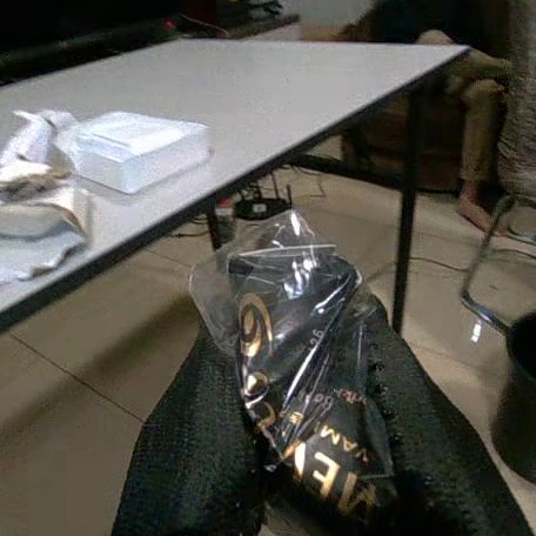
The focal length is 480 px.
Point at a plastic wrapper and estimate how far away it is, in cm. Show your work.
Location: (283, 305)
Opposite edges: (245, 406), (366, 356)
Apparent span = √((366 - 245)² + (406 - 356)²) = 131 px
Physical span ≈ 2.0 cm
Distance = focal length · physical span / apparent span = 480 · 2.0 / 131 = 7.3 cm
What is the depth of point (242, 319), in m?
0.07
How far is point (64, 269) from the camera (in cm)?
32.8
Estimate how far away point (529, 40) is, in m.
0.93
